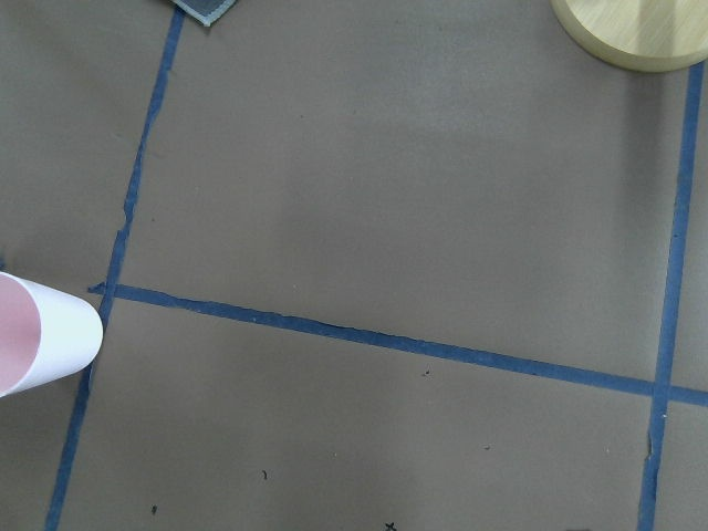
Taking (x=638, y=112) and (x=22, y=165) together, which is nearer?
(x=638, y=112)

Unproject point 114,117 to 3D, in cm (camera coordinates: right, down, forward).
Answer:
(-18.9, -11.4, 40.0)

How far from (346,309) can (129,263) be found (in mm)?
167

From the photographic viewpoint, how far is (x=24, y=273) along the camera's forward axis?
388 millimetres

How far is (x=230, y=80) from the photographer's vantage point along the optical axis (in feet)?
1.306

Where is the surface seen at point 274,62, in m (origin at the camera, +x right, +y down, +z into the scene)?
(-0.063, -0.157, 0.397)

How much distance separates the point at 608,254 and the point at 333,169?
207mm

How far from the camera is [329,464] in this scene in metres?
0.355

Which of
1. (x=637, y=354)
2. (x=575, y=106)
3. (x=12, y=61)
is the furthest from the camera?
(x=12, y=61)

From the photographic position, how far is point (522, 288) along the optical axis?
362mm

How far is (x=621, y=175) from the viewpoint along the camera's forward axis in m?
0.368

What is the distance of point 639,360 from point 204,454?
310 mm

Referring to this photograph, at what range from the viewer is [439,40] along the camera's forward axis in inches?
15.38

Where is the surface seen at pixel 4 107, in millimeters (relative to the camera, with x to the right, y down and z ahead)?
(-281, -125, 408)

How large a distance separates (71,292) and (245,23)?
24.7 cm

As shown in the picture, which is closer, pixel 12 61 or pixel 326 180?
pixel 326 180

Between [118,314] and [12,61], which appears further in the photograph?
[12,61]

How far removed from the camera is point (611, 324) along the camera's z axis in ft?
1.164

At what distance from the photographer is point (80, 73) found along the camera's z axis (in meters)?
0.407

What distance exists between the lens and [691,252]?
0.357m

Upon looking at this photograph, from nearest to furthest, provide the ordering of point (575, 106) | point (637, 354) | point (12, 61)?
point (637, 354)
point (575, 106)
point (12, 61)

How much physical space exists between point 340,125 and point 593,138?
0.611 ft

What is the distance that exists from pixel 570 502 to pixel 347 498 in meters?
0.149
